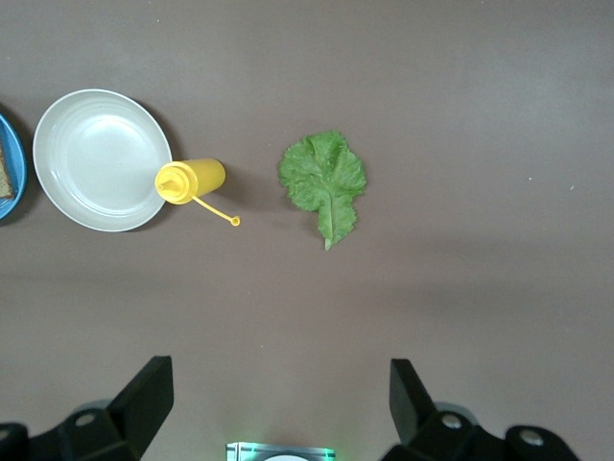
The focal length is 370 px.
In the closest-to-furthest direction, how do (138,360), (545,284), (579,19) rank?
1. (579,19)
2. (545,284)
3. (138,360)

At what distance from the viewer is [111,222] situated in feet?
1.822

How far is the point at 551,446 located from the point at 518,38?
55.5 centimetres

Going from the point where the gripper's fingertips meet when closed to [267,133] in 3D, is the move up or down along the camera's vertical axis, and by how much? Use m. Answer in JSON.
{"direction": "up", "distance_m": 0.200}

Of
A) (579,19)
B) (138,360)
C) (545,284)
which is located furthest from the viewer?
(138,360)

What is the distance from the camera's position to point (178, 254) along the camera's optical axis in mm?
578

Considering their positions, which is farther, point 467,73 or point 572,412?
point 572,412

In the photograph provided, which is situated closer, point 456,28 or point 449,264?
point 456,28

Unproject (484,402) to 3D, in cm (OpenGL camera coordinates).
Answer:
(30.1, -29.3, -63.0)

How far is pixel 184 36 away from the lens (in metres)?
0.503

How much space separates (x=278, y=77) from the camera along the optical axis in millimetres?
513

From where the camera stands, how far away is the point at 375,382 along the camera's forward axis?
2.049ft

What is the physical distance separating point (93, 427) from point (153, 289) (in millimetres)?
527

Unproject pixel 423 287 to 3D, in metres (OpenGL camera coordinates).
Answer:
(0.179, -0.087, -0.582)

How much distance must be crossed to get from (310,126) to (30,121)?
1.336 feet

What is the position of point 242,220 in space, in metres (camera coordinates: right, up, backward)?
(-0.102, 0.018, -0.563)

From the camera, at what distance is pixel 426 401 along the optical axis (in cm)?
11.6

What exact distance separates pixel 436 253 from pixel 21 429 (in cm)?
53.0

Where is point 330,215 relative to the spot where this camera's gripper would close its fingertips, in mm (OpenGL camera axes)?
(41, 83, -370)

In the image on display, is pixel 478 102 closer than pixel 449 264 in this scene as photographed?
Yes

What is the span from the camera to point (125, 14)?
49.8 cm

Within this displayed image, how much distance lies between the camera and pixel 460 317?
0.592 meters

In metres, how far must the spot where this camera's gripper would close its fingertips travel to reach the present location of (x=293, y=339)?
0.460

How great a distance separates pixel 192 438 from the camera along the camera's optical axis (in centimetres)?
66.1

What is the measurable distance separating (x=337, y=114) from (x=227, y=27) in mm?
188

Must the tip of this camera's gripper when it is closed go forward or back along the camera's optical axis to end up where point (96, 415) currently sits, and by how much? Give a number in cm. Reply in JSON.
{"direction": "back", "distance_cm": 5.7}

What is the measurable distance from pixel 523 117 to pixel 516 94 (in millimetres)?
33
